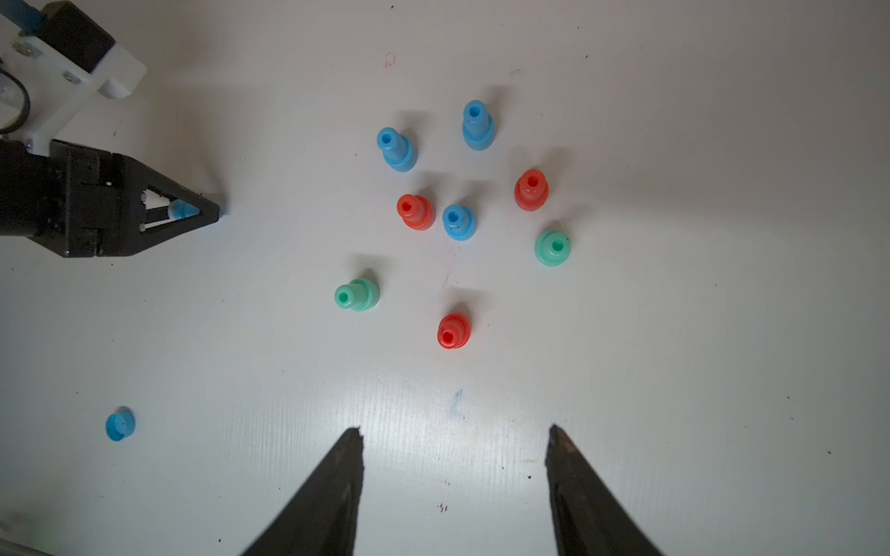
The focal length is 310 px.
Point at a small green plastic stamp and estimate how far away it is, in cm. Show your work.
Position in the image: (357, 296)
Edge pixels: (334, 294), (379, 294)
Apparent span = 379 − 334 = 45 px
True span ≈ 3.7 cm
Depth = focal length × true span ÷ apparent span = 310 × 3.7 ÷ 45 = 25.5 cm
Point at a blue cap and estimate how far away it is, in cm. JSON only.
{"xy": [122, 421], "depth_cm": 31.0}
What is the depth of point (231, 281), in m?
0.296
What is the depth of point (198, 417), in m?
0.301
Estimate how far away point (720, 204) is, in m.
0.235
